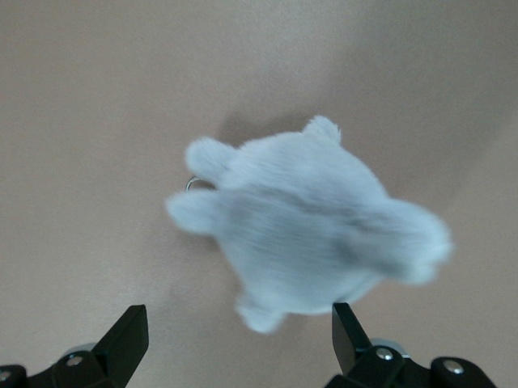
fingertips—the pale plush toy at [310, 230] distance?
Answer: 5.5 cm.
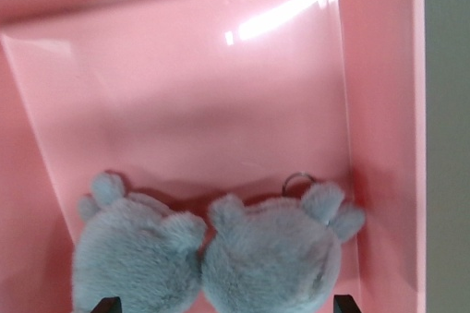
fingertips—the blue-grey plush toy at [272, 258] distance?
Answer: 5.0 cm.
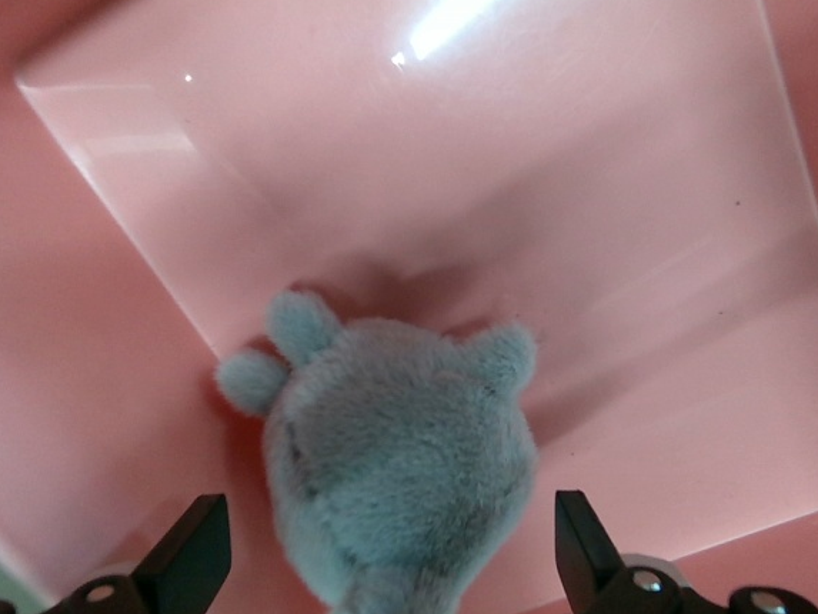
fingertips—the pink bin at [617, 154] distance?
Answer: 13.1 cm.
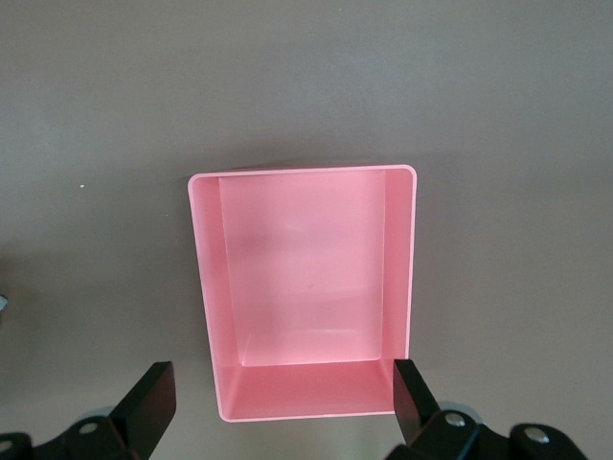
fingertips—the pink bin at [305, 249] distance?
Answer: 35.2 cm.
